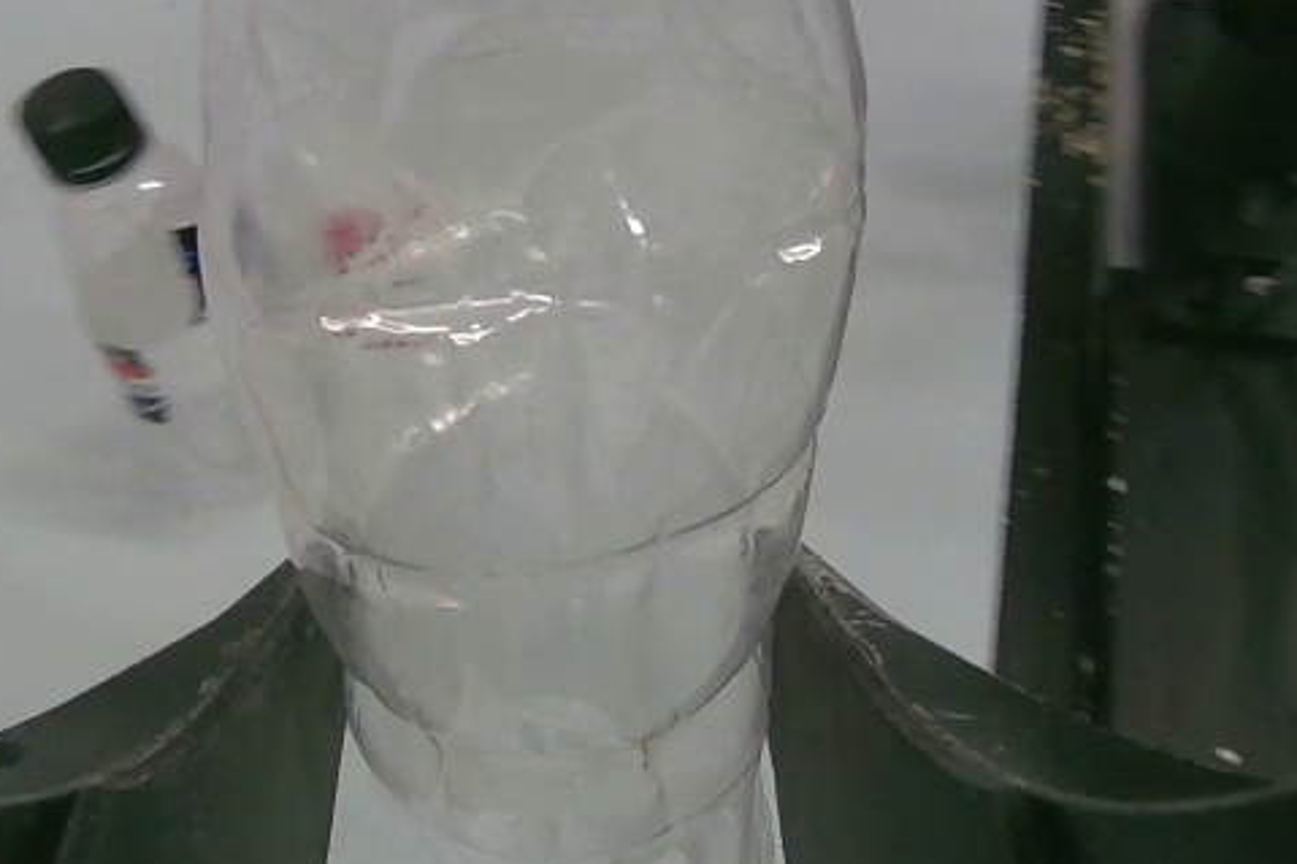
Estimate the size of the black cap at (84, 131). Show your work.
Actual span ≈ 3.0 cm
Endpoints: (50, 80), (113, 174)
Span in pixels = √((113 - 50)² + (174 - 80)²) = 113 px
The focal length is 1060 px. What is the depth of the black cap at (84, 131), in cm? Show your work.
Depth = focal length · actual span / span in pixels = 1060 · 3.0 / 113 = 28.1 cm
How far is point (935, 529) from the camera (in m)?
0.350
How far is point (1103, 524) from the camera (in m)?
0.341
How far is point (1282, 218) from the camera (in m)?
0.390
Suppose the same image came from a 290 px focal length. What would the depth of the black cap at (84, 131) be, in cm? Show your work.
Depth = focal length · actual span / span in pixels = 290 · 3.0 / 113 = 7.7 cm
